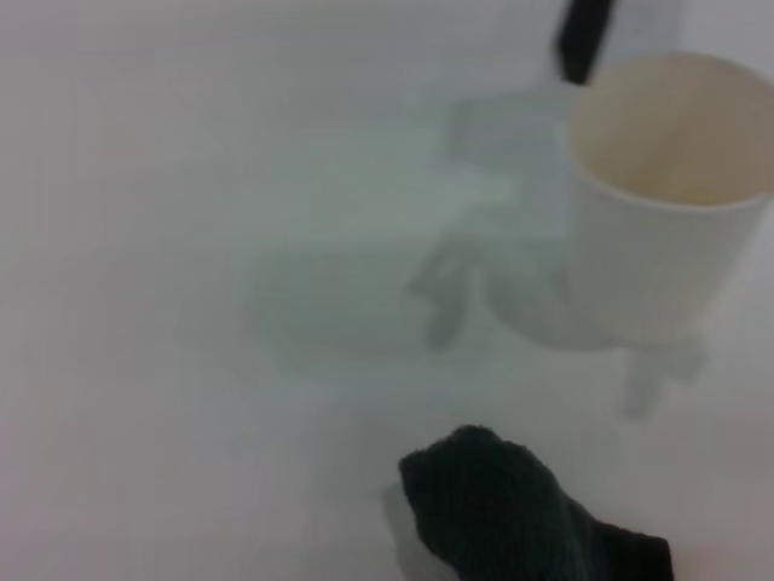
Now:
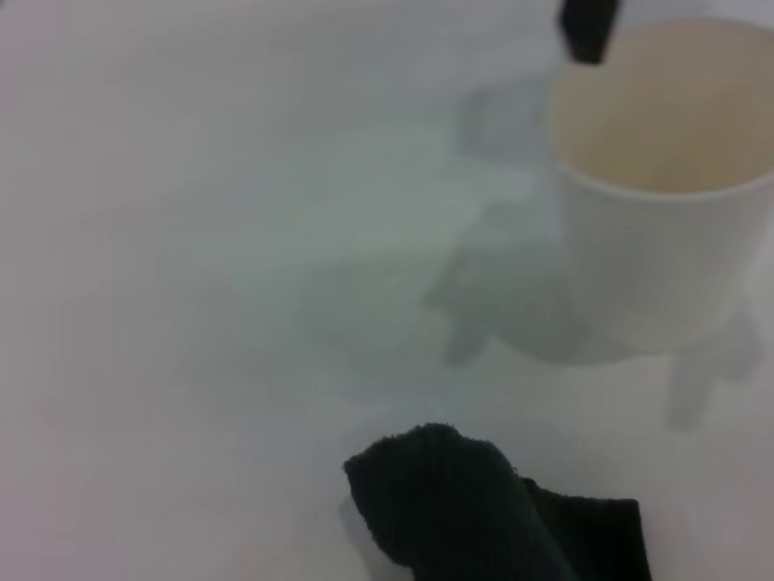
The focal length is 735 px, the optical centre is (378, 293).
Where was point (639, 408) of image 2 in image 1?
[620, 400]
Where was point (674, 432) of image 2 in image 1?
[650, 423]
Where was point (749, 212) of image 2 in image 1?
[740, 228]
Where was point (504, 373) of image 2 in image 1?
[498, 361]
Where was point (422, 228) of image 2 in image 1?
[424, 223]
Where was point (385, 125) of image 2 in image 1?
[389, 123]
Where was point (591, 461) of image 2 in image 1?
[576, 445]
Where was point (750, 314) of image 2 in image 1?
[721, 323]
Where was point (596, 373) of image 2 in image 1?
[582, 367]
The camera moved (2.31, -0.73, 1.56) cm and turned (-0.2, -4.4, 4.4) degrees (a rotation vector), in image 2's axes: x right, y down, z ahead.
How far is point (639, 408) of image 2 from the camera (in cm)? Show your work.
Match in image 1: (620, 400)
Lens distortion: small
Corrected for the turn = (620, 400) rotated by (0.2, 4.4, -4.4) degrees = (692, 379)
Disparity in x = 692 - 639 = 53 px
Pixels from centre = 692 - 378 = 314 px
Depth = (focal length * move right - pixels from centre * move ahead) / disparity = (735 * 2.31 - 314 * 1.56) / 53 = (1697.85 - 489.84) / 53 = 1208.01 / 53 = 22.8 cm
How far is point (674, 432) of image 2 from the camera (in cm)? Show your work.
Match in image 1: (650, 423)
Lens distortion: small
Corrected for the turn = (650, 423) rotated by (0.2, 4.4, -4.4) degrees = (725, 400)
Disparity in x = 725 - 674 = 51 px
Pixels from centre = 725 - 378 = 347 px
Depth = (focal length * move right - pixels from centre * move ahead) / disparity = (735 * 2.31 - 347 * 1.56) / 51 = (1697.85 - 541.32) / 51 = 1156.53 / 51 = 22.7 cm
